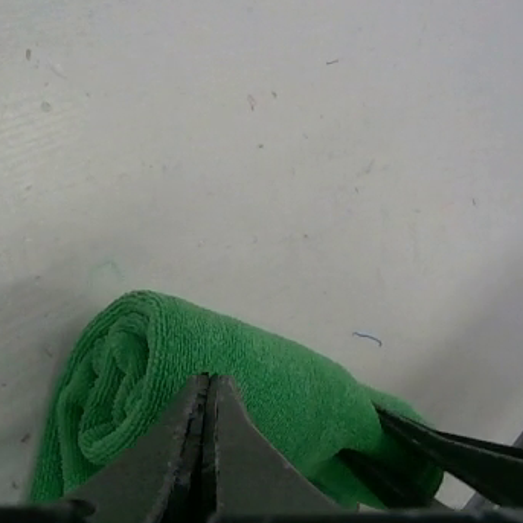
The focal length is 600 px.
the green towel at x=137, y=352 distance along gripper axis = 0.023 meters
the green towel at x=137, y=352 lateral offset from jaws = 0.024 meters to the left
